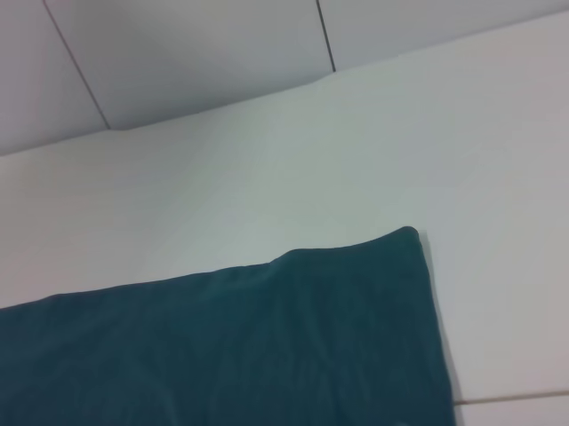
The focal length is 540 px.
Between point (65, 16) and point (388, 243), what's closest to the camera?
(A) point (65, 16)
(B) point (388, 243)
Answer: (B)
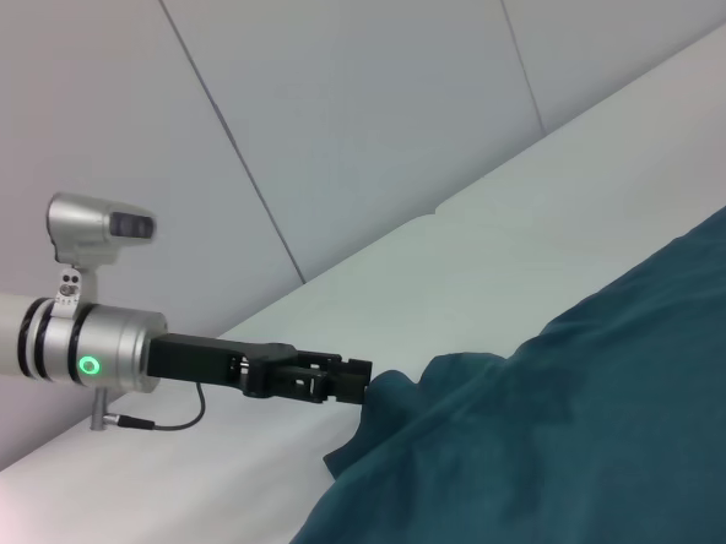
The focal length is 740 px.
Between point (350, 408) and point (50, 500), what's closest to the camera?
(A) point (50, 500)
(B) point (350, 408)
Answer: (B)
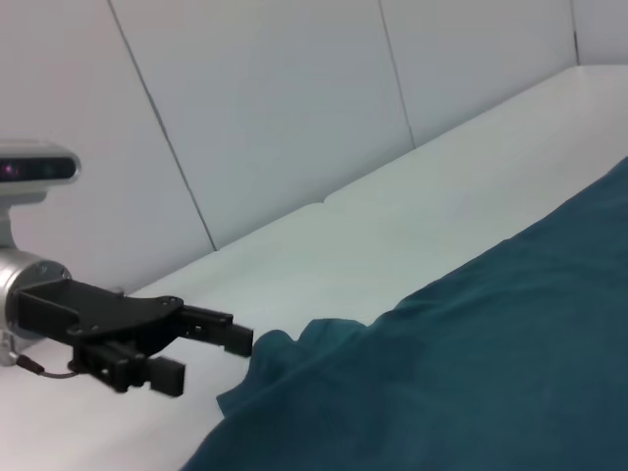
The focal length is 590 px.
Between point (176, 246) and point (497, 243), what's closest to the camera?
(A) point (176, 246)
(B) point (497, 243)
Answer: (B)
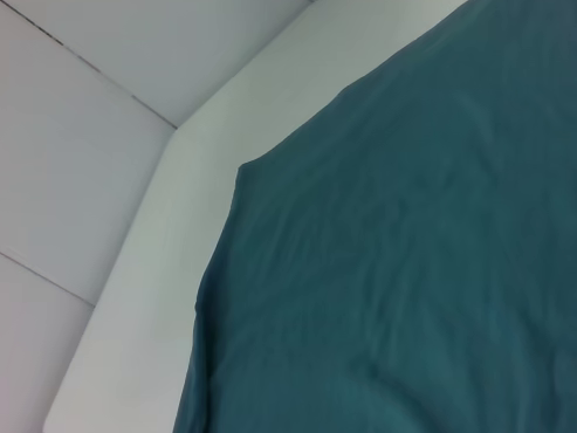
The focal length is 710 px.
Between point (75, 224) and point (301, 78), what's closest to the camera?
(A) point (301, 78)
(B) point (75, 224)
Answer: (A)
